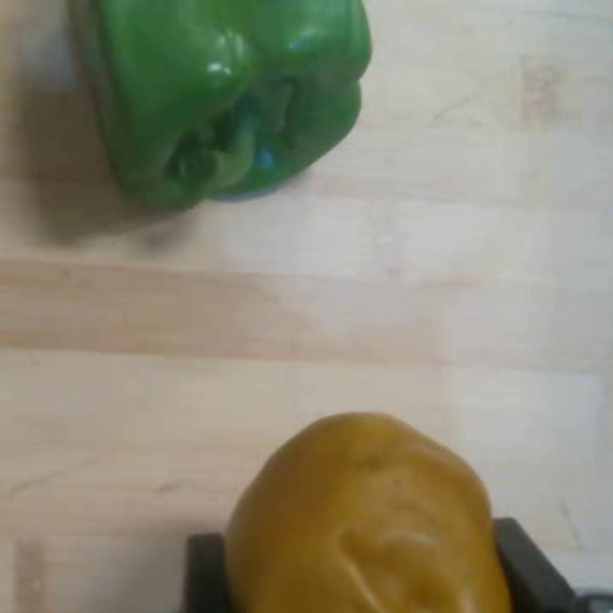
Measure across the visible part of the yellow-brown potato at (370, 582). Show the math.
Actual size ≈ 4.1 cm
Endpoints: (233, 599), (500, 567)
Size in pixels = √((500 − 233)² + (599 − 567)²) = 269 px
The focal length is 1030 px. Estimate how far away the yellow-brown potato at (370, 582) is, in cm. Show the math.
Depth = focal length × actual size ÷ size in pixels = 1030 × 4.1 ÷ 269 = 15.7 cm
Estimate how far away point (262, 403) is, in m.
0.268
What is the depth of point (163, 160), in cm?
24.0
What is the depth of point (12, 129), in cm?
28.1
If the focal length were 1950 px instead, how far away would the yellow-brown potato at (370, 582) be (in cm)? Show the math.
Depth = focal length × actual size ÷ size in pixels = 1950 × 4.1 ÷ 269 = 29.7 cm
